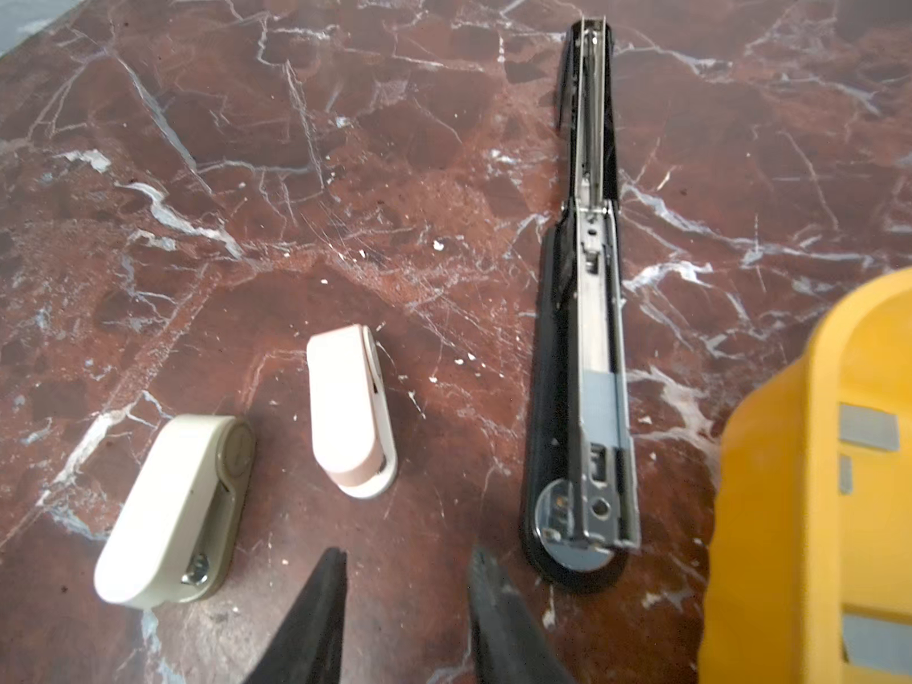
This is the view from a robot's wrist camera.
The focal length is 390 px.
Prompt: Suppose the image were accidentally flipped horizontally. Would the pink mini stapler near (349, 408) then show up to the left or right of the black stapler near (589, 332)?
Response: right

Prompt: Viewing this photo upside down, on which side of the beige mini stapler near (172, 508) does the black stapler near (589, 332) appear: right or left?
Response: left

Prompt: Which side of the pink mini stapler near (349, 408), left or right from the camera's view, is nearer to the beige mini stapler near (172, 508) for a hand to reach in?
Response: left

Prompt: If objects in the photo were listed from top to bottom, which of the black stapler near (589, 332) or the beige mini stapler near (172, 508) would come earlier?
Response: the black stapler

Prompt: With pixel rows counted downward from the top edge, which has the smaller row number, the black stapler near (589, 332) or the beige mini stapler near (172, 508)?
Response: the black stapler

